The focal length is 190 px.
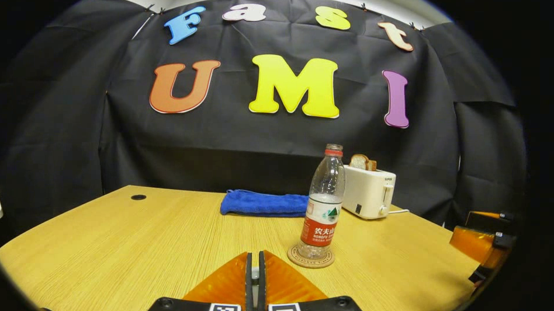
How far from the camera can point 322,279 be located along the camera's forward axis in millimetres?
218

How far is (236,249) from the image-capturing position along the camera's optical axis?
0.291m

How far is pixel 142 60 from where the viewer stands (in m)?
0.634

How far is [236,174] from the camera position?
0.670 m

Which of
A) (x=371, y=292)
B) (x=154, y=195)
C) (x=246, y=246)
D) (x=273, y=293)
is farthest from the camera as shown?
(x=154, y=195)

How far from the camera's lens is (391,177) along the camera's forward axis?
0.470 meters

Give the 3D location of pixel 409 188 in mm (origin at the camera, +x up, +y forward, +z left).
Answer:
(-142, 688, -613)

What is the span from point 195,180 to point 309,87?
603mm

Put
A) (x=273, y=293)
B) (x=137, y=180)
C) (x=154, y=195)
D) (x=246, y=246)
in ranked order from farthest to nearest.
(x=137, y=180) → (x=154, y=195) → (x=246, y=246) → (x=273, y=293)

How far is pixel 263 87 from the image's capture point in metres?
0.680

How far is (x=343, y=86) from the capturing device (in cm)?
68.1

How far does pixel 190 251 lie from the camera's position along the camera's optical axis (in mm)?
252

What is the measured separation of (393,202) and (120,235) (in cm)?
95.3

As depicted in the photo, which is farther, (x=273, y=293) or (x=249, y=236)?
(x=249, y=236)

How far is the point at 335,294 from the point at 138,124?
88.5 centimetres

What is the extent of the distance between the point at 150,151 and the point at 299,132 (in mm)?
601

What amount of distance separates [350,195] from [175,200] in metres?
0.559

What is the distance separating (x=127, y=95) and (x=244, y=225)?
82.0 cm

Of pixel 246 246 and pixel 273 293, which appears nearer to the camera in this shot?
pixel 273 293

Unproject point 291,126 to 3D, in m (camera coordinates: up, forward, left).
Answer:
(0.123, 0.681, -0.056)

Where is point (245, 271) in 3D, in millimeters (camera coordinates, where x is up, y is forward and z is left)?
(-88, 102, 20)

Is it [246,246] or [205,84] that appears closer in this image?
[246,246]

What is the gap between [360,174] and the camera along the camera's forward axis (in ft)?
1.691
